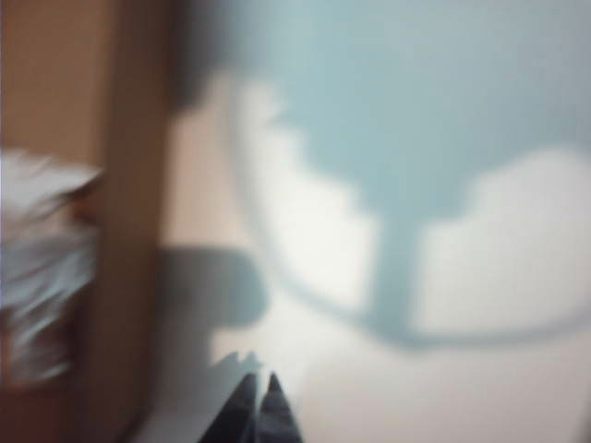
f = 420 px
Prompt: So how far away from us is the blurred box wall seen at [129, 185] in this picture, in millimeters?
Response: 117 mm

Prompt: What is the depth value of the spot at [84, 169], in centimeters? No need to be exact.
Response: 14 cm

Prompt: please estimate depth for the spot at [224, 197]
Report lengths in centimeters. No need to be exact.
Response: 15 cm

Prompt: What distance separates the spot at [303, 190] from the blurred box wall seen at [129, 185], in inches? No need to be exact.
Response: 2 in

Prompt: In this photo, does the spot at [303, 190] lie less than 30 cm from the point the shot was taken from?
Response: Yep

